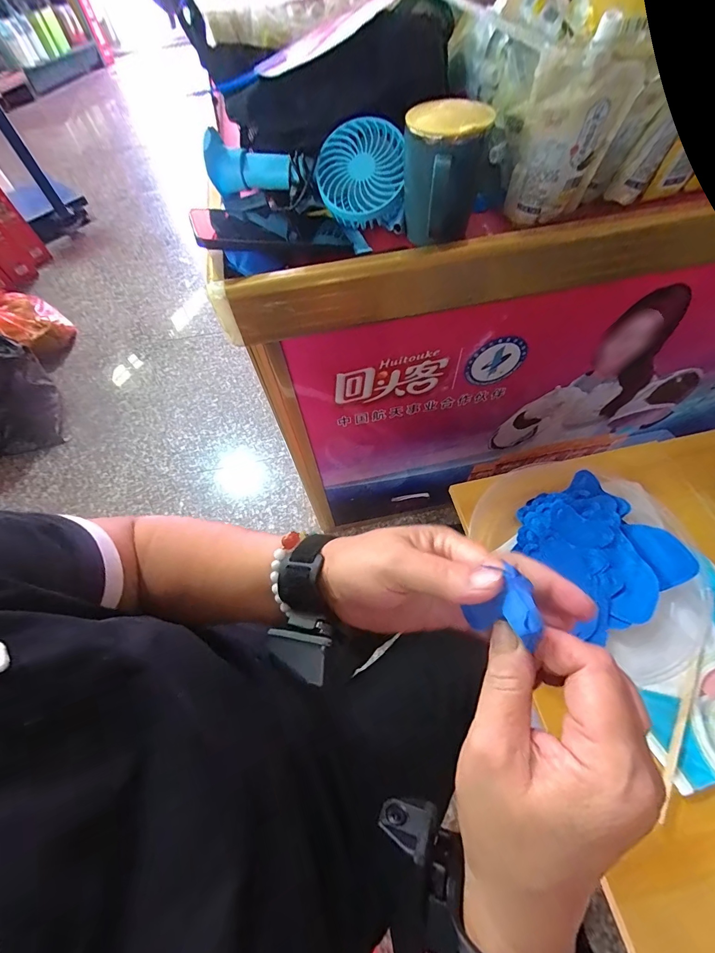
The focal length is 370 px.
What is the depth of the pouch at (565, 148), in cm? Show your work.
Endpoints: (608, 59), (517, 225)
Real size ≈ 19.0 cm
Size in pixels = √((608 − 517)² + (225 − 59)²) = 189 px
Depth = focal length × real size ÷ size in pixels = 370 × 19.0 ÷ 189 = 37.2 cm
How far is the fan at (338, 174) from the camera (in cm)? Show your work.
Endpoints: (206, 172), (403, 172)
Real size ≈ 23.4 cm
Size in pixels = 403 − 206 = 197 px
Depth = focal length × real size ÷ size in pixels = 370 × 23.4 ÷ 197 = 43.9 cm
